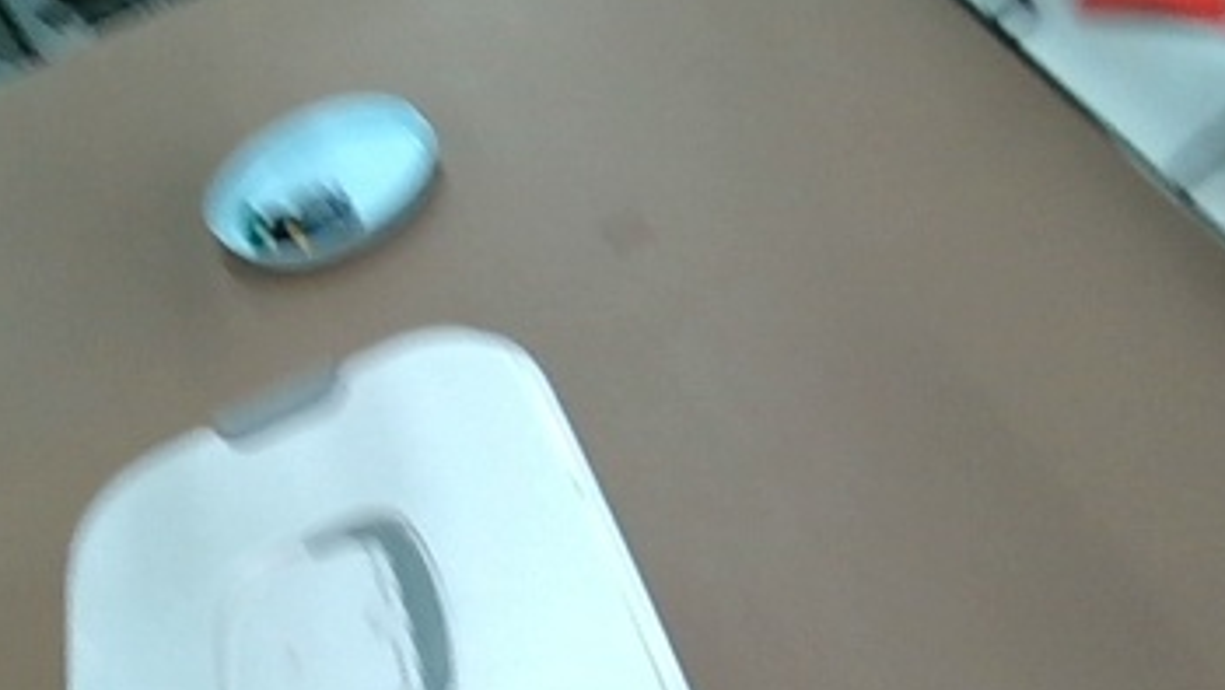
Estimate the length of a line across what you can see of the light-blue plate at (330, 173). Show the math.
Physical span ≈ 18.7 cm
Opposite edges: (217, 236), (433, 128)
Span in pixels = √((433 − 217)² + (236 − 128)²) = 241 px
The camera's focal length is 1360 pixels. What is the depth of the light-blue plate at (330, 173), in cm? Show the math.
Distance = focal length × physical span / span in pixels = 1360 × 18.7 / 241 = 105.5 cm
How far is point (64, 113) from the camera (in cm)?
132.0
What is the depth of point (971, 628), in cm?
63.6
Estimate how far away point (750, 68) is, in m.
1.00
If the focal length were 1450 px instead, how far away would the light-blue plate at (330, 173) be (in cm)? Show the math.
Distance = focal length × physical span / span in pixels = 1450 × 18.7 / 241 = 112.5 cm
